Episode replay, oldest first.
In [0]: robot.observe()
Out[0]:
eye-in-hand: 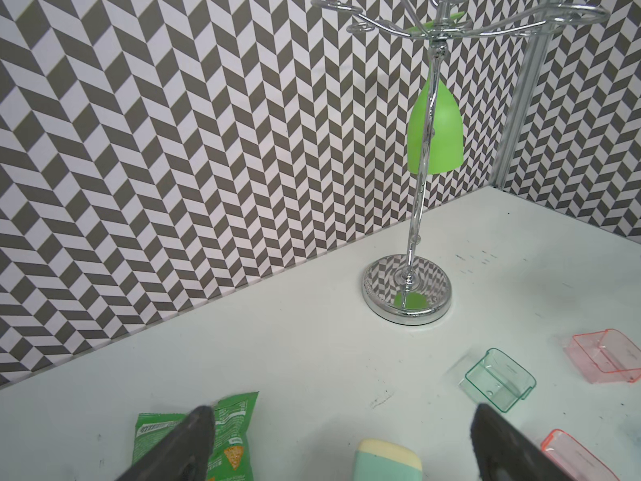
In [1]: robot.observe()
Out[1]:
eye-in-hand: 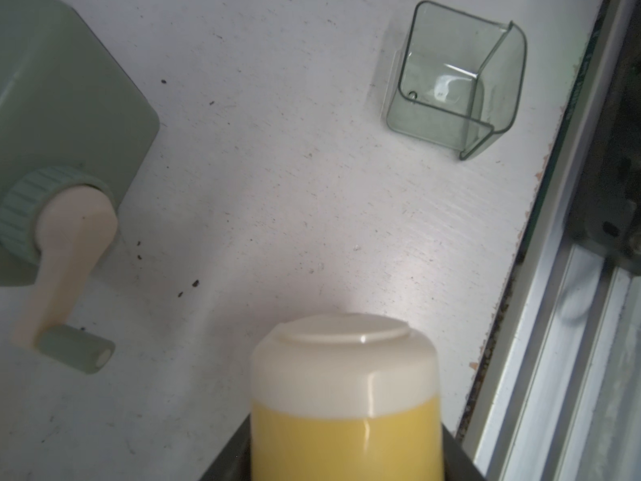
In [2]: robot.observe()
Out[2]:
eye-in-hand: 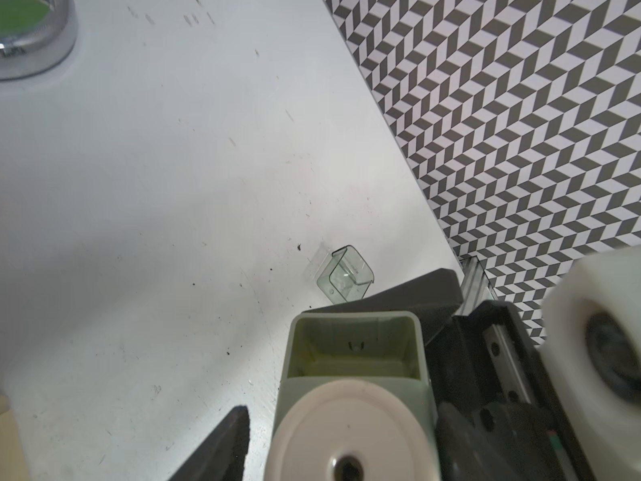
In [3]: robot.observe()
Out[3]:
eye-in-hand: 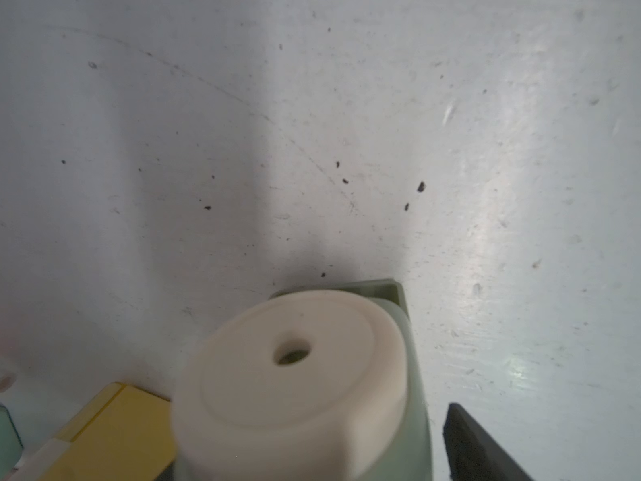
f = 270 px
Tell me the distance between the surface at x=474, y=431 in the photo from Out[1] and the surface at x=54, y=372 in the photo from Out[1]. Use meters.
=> The direct distance between the surface at x=474, y=431 in the photo from Out[1] and the surface at x=54, y=372 in the photo from Out[1] works out to 0.208 m.
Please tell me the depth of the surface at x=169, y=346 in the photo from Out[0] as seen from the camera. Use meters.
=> Looking through the camera, the surface at x=169, y=346 in the photo from Out[0] is about 0.405 m away.
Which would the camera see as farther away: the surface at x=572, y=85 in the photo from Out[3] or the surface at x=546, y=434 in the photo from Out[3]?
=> Of the surface at x=572, y=85 in the photo from Out[3] and the surface at x=546, y=434 in the photo from Out[3], the one sitting further away is the surface at x=546, y=434 in the photo from Out[3].
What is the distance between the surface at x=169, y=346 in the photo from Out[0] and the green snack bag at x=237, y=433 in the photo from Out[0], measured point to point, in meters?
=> A string stretched from the surface at x=169, y=346 in the photo from Out[0] to the green snack bag at x=237, y=433 in the photo from Out[0] would measure 0.205 m.
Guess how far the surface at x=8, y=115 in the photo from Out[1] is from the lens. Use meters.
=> Seen from the camera, the surface at x=8, y=115 in the photo from Out[1] lies at a depth of 0.083 m.
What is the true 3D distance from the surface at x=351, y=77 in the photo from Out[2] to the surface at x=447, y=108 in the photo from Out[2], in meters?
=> The segment joining the surface at x=351, y=77 in the photo from Out[2] and the surface at x=447, y=108 in the photo from Out[2] has a length of 0.187 m.
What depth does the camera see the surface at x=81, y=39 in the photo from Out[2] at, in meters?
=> The camera's distance to the surface at x=81, y=39 in the photo from Out[2] comes out to 0.232 m.
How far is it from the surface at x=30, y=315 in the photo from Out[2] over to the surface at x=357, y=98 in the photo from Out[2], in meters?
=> Going straight from the surface at x=30, y=315 in the photo from Out[2] to the surface at x=357, y=98 in the photo from Out[2] covers 0.520 m.
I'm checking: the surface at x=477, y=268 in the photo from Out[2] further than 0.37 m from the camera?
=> yes
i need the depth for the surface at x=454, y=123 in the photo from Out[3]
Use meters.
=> The image puts the surface at x=454, y=123 in the photo from Out[3] at a depth of 0.091 m.
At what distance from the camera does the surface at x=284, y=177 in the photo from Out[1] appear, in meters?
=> The distance between the lens and the surface at x=284, y=177 in the photo from Out[1] is 0.146 m.
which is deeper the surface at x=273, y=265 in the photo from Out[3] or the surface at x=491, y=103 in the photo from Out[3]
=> Between the surface at x=273, y=265 in the photo from Out[3] and the surface at x=491, y=103 in the photo from Out[3], the one lying at greater depth is the surface at x=273, y=265 in the photo from Out[3].
